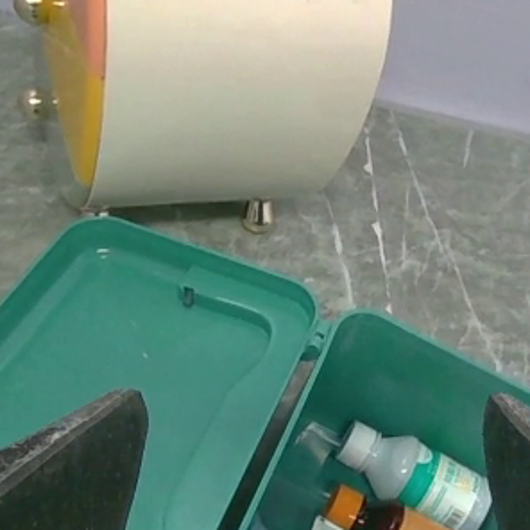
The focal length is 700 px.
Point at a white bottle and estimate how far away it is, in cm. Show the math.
Pixel: (410, 473)
Opposite edges: (403, 503), (427, 447)
Span in the image = √((427 - 403)² + (503 - 447)²) = 61 px
Physical span ≈ 3.8 cm
Distance = focal length × physical span / span in the image = 700 × 3.8 / 61 = 43.6 cm
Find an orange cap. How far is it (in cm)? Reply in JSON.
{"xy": [344, 507], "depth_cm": 41.7}
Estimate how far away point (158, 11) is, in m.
0.34
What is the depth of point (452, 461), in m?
0.45
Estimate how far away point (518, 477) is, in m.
0.12
